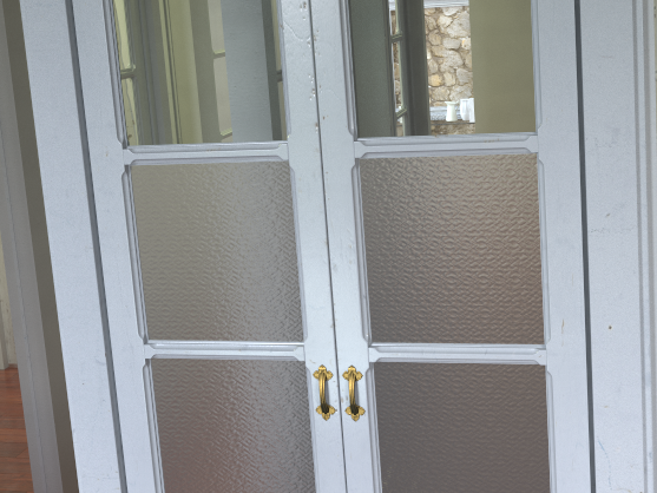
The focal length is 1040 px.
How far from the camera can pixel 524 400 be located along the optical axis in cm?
214

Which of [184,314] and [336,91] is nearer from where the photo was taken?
[336,91]

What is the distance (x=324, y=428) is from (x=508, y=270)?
527 millimetres

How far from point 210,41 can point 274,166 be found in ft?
0.94

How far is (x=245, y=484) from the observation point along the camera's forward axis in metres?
2.36

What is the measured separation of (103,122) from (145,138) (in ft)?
0.31

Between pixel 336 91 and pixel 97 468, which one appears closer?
pixel 336 91

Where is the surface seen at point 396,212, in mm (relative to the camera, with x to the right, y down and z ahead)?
(139, -68, 2109)

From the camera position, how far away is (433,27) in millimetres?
1996

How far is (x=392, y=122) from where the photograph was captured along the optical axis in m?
2.07

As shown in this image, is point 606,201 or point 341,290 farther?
point 341,290

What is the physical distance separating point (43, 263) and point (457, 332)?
207 centimetres

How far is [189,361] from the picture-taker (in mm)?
2315

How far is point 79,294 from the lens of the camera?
231cm

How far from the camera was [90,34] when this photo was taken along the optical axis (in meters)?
2.16

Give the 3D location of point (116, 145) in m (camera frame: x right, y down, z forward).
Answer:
(-0.45, -0.21, 2.21)

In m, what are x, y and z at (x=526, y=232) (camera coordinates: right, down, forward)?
(0.39, -0.03, 2.05)

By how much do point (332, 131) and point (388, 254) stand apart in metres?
0.28

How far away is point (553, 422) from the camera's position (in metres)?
2.12

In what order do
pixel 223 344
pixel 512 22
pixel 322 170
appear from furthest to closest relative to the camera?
pixel 223 344 → pixel 322 170 → pixel 512 22

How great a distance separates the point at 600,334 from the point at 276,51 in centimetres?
85

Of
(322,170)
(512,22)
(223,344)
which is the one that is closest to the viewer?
(512,22)

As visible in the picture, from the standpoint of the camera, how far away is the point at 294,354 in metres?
2.23
